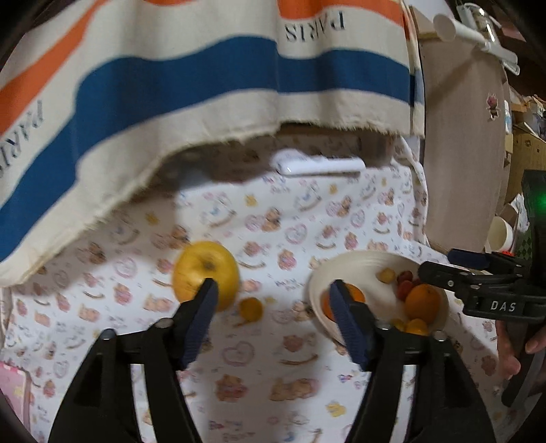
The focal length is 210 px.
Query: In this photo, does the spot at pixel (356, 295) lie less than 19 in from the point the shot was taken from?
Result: yes
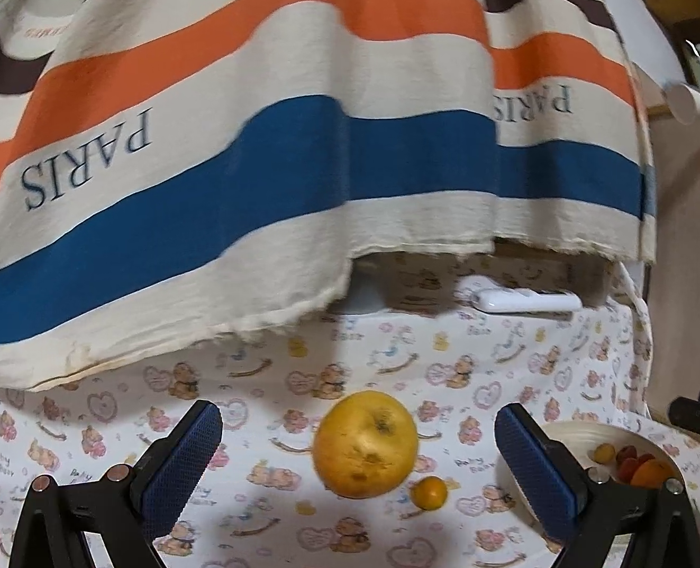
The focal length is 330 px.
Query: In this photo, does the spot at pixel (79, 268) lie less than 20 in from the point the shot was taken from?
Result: yes
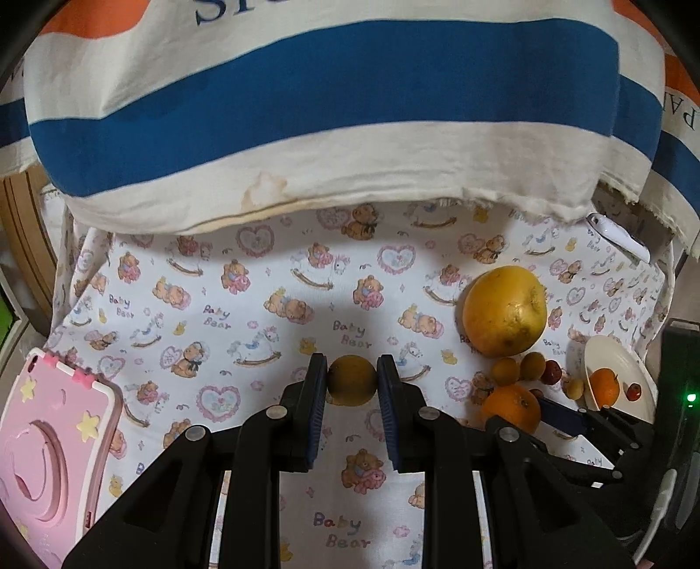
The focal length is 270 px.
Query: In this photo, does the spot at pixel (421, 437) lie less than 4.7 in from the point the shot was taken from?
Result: yes
